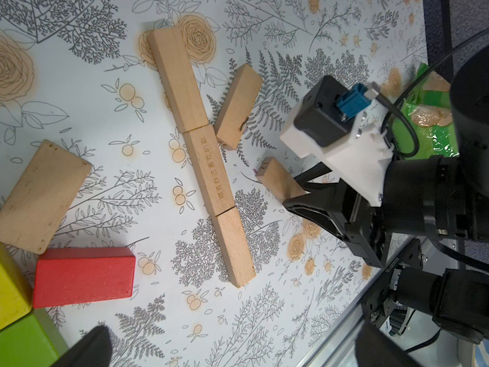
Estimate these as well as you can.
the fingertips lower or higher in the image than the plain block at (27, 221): Lower.
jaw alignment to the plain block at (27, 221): Left: 11.7 centimeters and up: 0.8 centimeters.
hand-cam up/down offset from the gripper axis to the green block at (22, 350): Down: 5.6 centimeters.
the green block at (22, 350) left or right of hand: Left.
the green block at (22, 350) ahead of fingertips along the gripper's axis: 3.1 centimeters.
